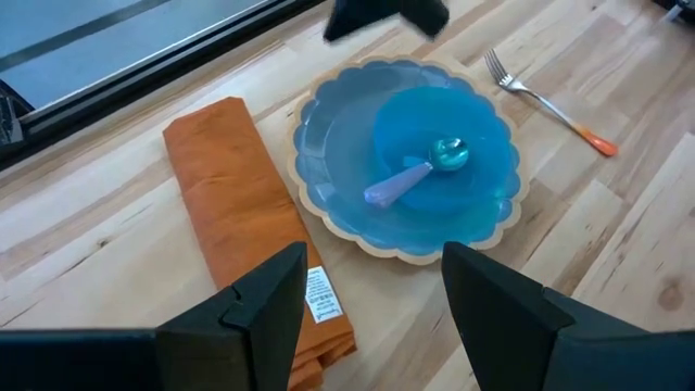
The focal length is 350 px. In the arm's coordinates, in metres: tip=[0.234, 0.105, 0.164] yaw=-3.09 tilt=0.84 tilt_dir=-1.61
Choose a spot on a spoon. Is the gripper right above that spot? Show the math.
Spoon: at (418, 173)
Going straight down, the gripper lands at: (343, 329)
Error right in the image ≈ 0.070 m
Error up in the image ≈ 0.142 m
Image right, in the arm's axes = (cos(yaw), sin(yaw)) = (cos(-3.09), sin(-3.09)) = (-0.999, -0.052)
Image up, in the arm's axes = (-sin(yaw), cos(yaw)) = (0.052, -0.999)
Move = error right × image right + error up × image up = 0.070 × (-0.999, -0.052) + 0.142 × (0.052, -0.999) = (-0.063, -0.145) m
New position = tip + move = (0.234, 0.105) + (-0.063, -0.145) = (0.171, -0.040) m
Distance to move = √((-0.063)² + (-0.145)²) = 0.158 m
Lined up (within 0.02 m)? 0.158 ≥ 0.02, so no
